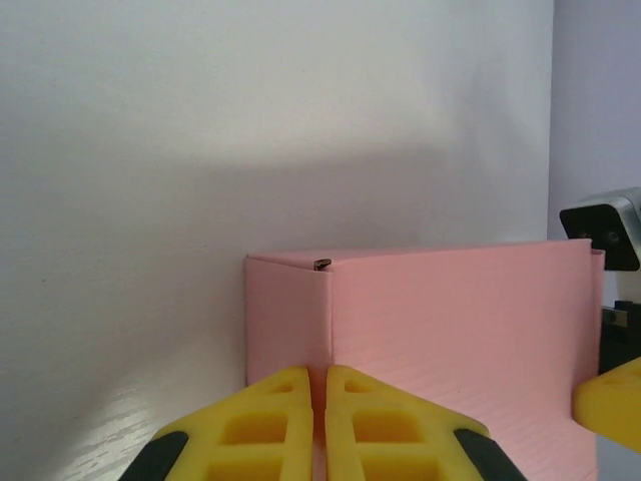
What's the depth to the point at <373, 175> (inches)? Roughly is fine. 7
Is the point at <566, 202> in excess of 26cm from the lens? Yes.
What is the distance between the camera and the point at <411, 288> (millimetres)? 113
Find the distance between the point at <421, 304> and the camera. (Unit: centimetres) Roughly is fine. 12
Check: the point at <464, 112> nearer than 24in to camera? Yes.
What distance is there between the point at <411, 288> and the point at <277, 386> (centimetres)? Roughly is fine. 5
